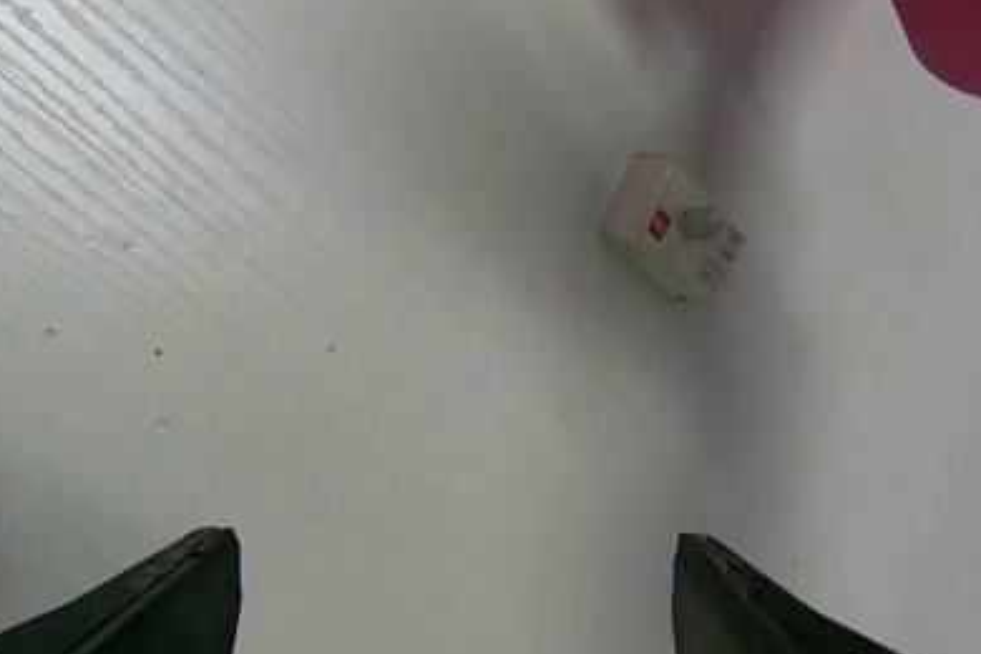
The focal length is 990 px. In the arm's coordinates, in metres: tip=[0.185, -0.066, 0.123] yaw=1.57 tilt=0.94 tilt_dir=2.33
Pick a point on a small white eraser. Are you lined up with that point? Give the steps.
Small white eraser: pixel (665, 225)
Spot straight below the gripper: (117, 411)
Error right in the picture: about 0.179 m
Error up in the picture: about 0.033 m
Picture right, in the arm's axes = (cos(yaw), sin(yaw)) = (cos(1.57), sin(1.57)) = (0.001, 1.000)
Picture up, in the arm's axes = (-sin(yaw), cos(yaw)) = (-1.000, 0.001)
Move = error right * picture right + error up * picture up = 0.179 * (0.001, 1.000) + 0.033 * (-1.000, 0.001) = (-0.033, 0.179) m
New position = tip + move = (0.185, -0.066) + (-0.033, 0.179) = (0.152, 0.113) m
Distance to move = sqrt((-0.033)^2 + 0.179^2) = 0.182 m
Lined up (within 0.02 m)? 0.182 >= 0.02, so no
